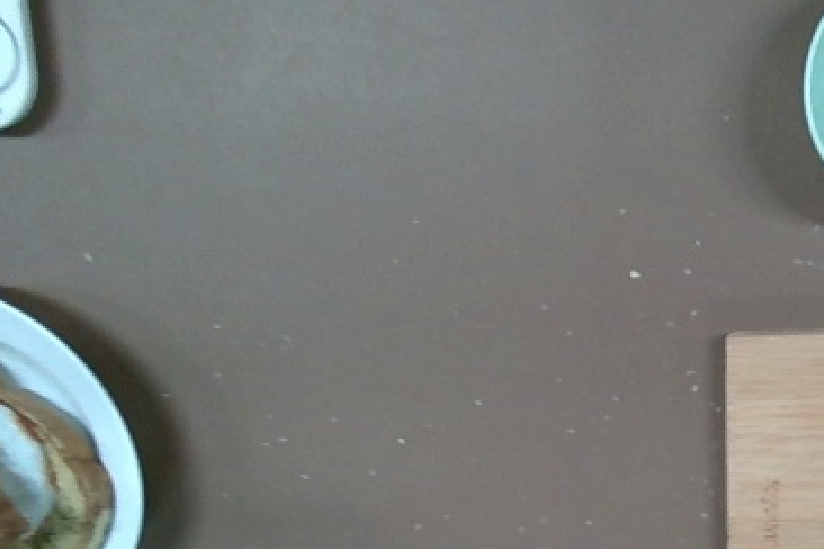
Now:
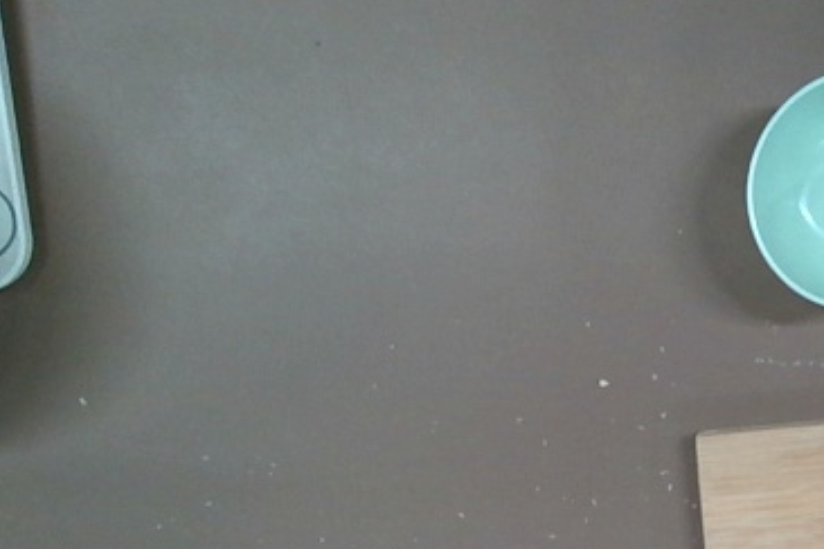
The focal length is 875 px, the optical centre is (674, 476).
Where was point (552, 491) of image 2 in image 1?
[574, 385]
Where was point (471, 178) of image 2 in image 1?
[509, 44]
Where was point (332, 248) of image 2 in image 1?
[357, 110]
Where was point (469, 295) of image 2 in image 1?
[500, 171]
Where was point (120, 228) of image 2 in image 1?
[131, 72]
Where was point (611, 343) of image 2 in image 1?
[645, 232]
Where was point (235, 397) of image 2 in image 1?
[249, 264]
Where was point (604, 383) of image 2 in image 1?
[635, 275]
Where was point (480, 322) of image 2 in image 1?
[510, 201]
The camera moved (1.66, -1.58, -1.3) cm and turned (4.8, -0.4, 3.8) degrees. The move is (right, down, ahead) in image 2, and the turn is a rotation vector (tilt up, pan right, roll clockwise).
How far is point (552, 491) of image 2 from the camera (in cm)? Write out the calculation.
Match in image 1: (574, 385)
Lens distortion: small
Without the rotation = (574, 385) rotated by (-4.8, 0.4, -3.8) degrees = (577, 465)
Shift in y = 465 - 491 = -26 px
Pixels from centre = 465 - 476 = -11 px
Depth = (focal length × move down - pixels from centre × move ahead) / shift = (875 × (-1.58) - (-11) × (-1.3)) / (-26) = (-1382.5 - 14.3) / (-26) = -1396.8 / (-26) = 53.7 cm
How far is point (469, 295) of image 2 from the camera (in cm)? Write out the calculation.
Match in image 1: (500, 171)
Lens distortion: small
Without the rotation = (500, 171) rotated by (-4.8, 0.4, -3.8) degrees = (494, 263)
Shift in y = 263 - 295 = -32 px
Pixels from centre = 263 - 476 = -213 px
Depth = (focal length × move down - pixels from centre × move ahead) / shift = (875 × (-1.58) - (-213) × (-1.3)) / (-32) = (-1382.5 - 276.9) / (-32) = -1659.4 / (-32) = 51.9 cm
